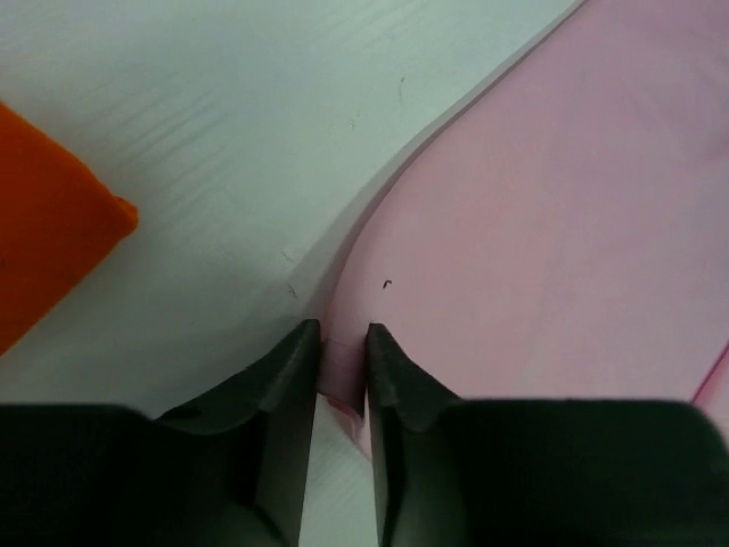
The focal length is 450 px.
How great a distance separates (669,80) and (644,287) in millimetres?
112

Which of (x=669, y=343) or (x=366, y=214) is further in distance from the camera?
(x=669, y=343)

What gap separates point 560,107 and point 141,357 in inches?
7.67

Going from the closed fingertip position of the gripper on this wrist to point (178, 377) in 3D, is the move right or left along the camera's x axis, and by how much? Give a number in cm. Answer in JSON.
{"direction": "left", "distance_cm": 5.0}

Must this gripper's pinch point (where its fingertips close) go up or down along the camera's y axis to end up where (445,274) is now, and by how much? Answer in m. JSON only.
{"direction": "up", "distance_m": 0.020}

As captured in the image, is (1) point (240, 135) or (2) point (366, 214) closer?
(1) point (240, 135)

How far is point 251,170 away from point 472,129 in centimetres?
9.0

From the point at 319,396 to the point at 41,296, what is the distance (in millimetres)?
93

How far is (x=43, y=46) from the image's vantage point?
0.107 meters

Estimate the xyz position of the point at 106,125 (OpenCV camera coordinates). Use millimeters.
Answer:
(-67, -41, 116)

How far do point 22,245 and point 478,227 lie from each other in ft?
0.500

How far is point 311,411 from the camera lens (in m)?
0.146

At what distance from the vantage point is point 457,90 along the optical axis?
0.552ft

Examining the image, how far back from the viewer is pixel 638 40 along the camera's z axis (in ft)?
0.702

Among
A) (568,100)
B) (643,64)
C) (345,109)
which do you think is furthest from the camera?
(643,64)

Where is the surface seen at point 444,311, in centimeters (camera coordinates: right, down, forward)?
(3.5, 1.3, 18.3)

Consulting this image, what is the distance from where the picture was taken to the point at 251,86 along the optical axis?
13.2cm

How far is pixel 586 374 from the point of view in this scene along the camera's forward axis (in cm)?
24.0

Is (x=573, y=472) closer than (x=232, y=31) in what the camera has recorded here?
Yes

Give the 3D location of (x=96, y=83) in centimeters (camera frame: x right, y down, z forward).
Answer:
(-6.8, -5.1, 11.3)

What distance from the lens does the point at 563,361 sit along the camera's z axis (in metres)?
0.228

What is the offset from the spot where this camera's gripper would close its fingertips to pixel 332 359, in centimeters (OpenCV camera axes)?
(-0.4, 1.0, 0.1)

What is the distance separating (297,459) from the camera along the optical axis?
0.113 meters

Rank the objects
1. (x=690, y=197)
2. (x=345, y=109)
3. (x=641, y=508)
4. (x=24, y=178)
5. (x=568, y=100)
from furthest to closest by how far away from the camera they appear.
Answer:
(x=690, y=197) → (x=568, y=100) → (x=345, y=109) → (x=24, y=178) → (x=641, y=508)

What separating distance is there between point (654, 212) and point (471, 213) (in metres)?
0.136

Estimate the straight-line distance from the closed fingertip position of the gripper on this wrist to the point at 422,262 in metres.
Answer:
0.045

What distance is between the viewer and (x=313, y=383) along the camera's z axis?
147 millimetres
